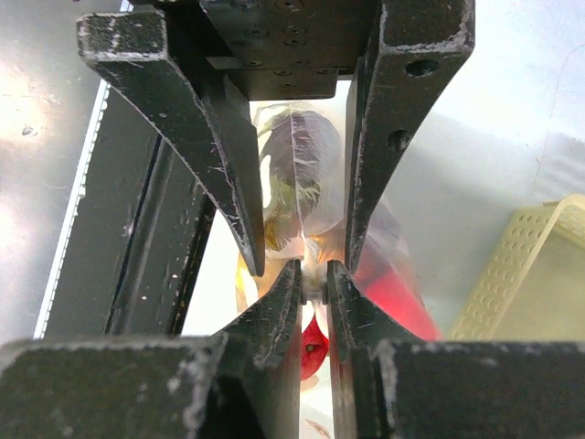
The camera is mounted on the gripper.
Input: Does pixel (232, 182) sit beyond the 57 mm mark from the camera? (Y/N)
Output: Y.
Input: which one closer to camera, pixel (452, 283) or pixel (244, 85)?
Output: I'd say pixel (244, 85).
Input: Where along the depth axis is pixel (378, 406), counting from the camera? A rough figure will do.
Output: Depth: 33 mm.
Input: What distance separates pixel (470, 195) from the camera? A rough figure will do.
Output: Looks like 398 mm.
Input: Checking: how far is pixel (501, 79) from my camera right now? A rough figure will do.
Output: It's about 391 mm away.
Input: Can you tell how far pixel (7, 162) is from the camera? A rough figure will do.
Output: The depth is 409 mm.
Input: From pixel (7, 162), how far is pixel (452, 283)? A rough figure will do.
Output: About 469 mm.
